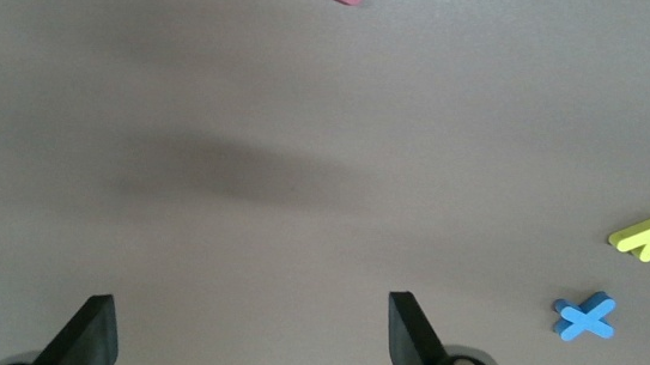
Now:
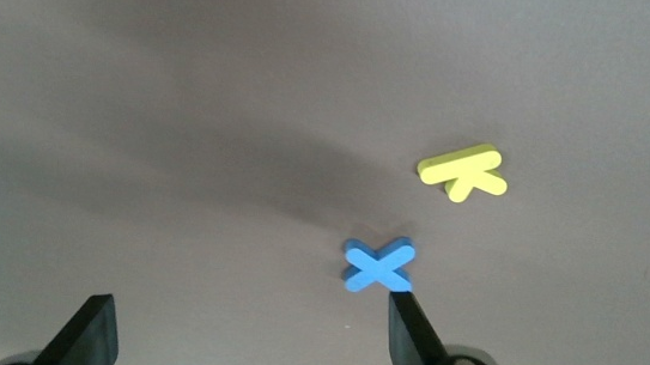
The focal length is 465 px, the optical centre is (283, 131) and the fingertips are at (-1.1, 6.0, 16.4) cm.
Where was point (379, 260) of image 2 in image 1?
[587, 313]
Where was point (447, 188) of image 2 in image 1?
[635, 252]
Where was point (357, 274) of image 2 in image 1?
[570, 326]
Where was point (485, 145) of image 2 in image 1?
out of view
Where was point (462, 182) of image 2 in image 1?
[649, 246]
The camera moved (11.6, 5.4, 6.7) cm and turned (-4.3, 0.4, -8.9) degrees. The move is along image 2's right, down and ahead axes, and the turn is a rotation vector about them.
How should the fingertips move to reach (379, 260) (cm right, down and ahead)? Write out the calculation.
Same point in image 1: (587, 313)
Lens distortion: small
Corrected for the turn = (587, 313) rotated by (4.3, -0.4, 8.9) degrees = (546, 316)
Parallax in x = 546 - 379 = 167 px
Pixels from centre = 546 - 283 = 263 px
Depth = (focal length * move right - pixels from centre * move ahead) / parallax = (465 * 11.6 - 263 * 6.7) / 167 = (5394 - 1762.1) / 167 = 3631.9 / 167 = 21.7 cm
Right of the camera = (x - centre x) * depth / focal length = (379 - 283) * 21.7 / 465 = 4.5 cm
Down from the camera = (y - centre y) * depth / focal length = (260 - 131) * 21.7 / 465 = 6.0 cm
From the fingertips = (right, down, depth) - fingertips = (4.5, 6.0, 21.7) - (-1.1, 6.0, 16.4) = (5.6, 0.0, 5.3) cm
Between the fingers? no
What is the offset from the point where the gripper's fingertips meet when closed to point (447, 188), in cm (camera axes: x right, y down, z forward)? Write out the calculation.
Same point in image 1: (635, 252)
Lens distortion: small
Corrected for the turn = (635, 252) rotated by (4.3, -0.4, 8.9) degrees = (603, 266)
Parallax in x = 603 - 447 = 156 px
Pixels from centre = 603 - 283 = 320 px
Depth = (focal length * move right - pixels from centre * move ahead) / parallax = (465 * 11.6 - 320 * 6.7) / 156 = (5394 - 2144) / 156 = 3250 / 156 = 20.8 cm
Right of the camera = (x - centre x) * depth / focal length = (447 - 283) * 20.8 / 465 = 7.3 cm
Down from the camera = (y - centre y) * depth / focal length = (188 - 131) * 20.8 / 465 = 2.5 cm
From the fingertips = (right, down, depth) - fingertips = (7.3, 2.5, 20.8) - (-1.1, 6.0, 16.4) = (8.4, -3.5, 4.4) cm
Between the fingers? no
